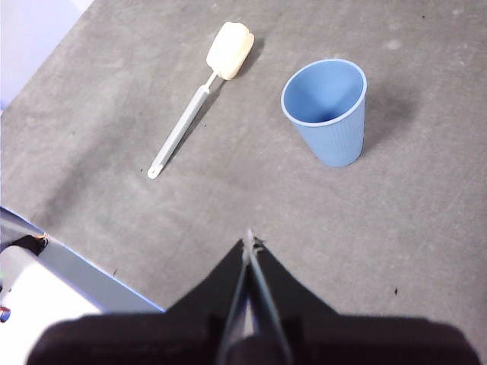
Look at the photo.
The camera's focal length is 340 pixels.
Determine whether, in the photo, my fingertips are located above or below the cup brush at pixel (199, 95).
Below
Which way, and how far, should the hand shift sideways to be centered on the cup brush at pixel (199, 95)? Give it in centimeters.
Left 7.5 centimeters
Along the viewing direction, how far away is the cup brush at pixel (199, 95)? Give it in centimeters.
52.4 centimeters
